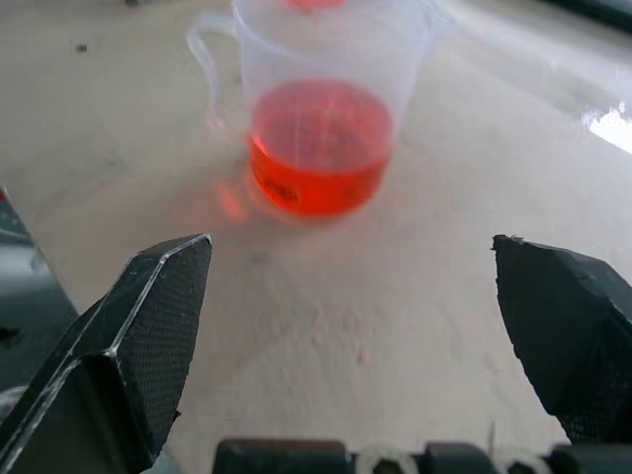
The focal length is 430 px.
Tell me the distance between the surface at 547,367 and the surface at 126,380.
7 centimeters or so.
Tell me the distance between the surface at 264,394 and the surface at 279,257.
7 centimeters or so.
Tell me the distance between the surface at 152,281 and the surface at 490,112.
28 centimeters or so.
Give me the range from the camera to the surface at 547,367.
Looks like 8 centimeters.
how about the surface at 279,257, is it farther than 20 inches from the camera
No
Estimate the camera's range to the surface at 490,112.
29 centimeters.
